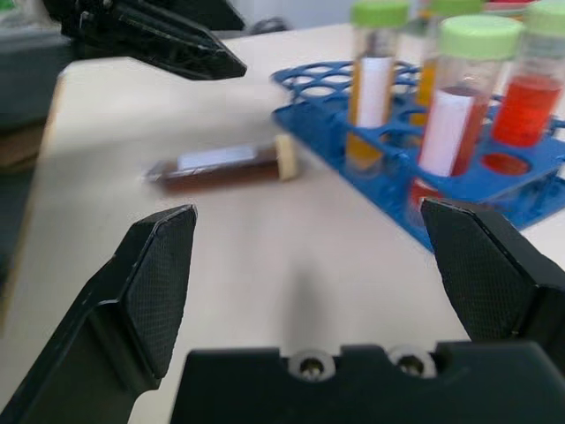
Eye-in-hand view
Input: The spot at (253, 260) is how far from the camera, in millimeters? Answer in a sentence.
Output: The z-distance from the camera to the spot at (253, 260) is 205 mm.
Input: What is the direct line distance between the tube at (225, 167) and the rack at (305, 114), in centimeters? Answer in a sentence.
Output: From the tube at (225, 167) to the rack at (305, 114) it is 9.7 cm.
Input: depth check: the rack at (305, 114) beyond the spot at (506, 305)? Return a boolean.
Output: true
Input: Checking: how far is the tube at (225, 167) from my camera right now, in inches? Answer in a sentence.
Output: The tube at (225, 167) appears at a camera distance of 9.8 in.
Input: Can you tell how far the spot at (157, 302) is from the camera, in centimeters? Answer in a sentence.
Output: The spot at (157, 302) is at a depth of 7.2 cm.
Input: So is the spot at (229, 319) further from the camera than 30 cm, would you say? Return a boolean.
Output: false
